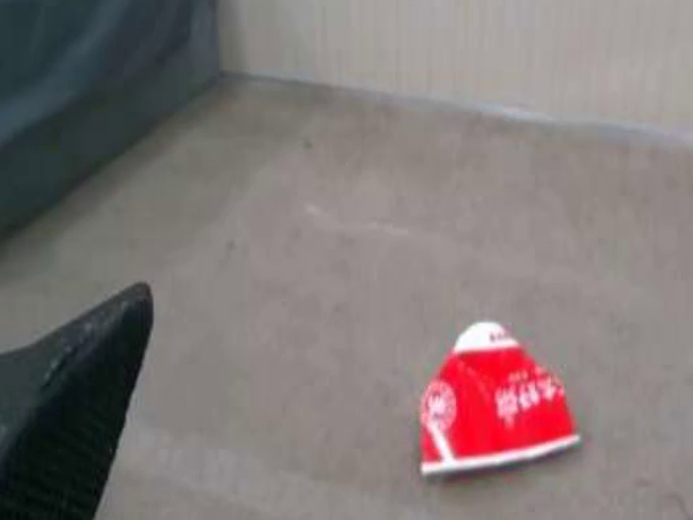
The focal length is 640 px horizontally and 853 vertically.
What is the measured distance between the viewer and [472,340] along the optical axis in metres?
0.66

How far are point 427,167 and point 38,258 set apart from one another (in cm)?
61.8

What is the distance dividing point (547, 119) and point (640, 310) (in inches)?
21.38

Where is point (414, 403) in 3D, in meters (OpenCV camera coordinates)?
(0.072, 0.114, 0.679)

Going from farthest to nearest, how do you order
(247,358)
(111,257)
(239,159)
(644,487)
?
(239,159), (111,257), (247,358), (644,487)

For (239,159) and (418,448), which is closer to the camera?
(418,448)

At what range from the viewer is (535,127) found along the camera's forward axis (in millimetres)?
1235

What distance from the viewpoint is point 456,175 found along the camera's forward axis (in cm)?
109.0

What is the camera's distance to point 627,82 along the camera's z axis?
3.935ft

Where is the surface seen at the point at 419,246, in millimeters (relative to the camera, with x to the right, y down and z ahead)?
(106, -14, 928)

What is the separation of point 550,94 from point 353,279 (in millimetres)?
609

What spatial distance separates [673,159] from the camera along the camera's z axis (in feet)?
3.71

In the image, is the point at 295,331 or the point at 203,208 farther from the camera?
the point at 203,208

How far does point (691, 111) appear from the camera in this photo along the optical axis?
1176 mm

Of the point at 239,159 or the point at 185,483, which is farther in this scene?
the point at 239,159

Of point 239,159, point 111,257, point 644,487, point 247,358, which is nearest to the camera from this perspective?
point 644,487

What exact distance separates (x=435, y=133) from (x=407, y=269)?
392mm

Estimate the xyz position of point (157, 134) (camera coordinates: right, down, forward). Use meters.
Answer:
(-0.357, -0.177, 1.243)

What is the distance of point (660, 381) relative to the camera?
0.69 m

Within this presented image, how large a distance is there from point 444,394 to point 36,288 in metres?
0.58

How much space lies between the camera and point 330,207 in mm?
1023

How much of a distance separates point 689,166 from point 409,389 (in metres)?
0.71

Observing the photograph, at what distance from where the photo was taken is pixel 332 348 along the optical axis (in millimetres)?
756
